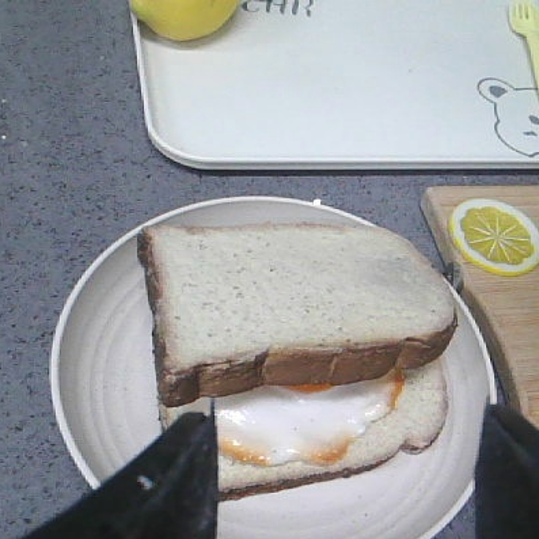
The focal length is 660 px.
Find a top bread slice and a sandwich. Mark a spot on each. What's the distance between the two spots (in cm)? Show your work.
Top bread slice: at (259, 304), depth ~ 28.6 cm
Sandwich: at (314, 329), depth ~ 28.2 cm
Offset in the image plane ~ 2.6 cm
Depth offset = 28.6 - 28.2 = 0.4 cm
Distance = sqrt(offset in the image plane**2 + depth offset**2) = sqrt(2.6**2 + 0.4**2) = 2.6 cm
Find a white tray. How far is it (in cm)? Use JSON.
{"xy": [308, 84], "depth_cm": 47.3}
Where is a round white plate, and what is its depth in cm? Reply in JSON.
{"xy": [338, 528], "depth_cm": 27.9}
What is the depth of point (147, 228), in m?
0.320
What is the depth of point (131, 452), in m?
0.277
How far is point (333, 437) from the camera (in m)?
0.285
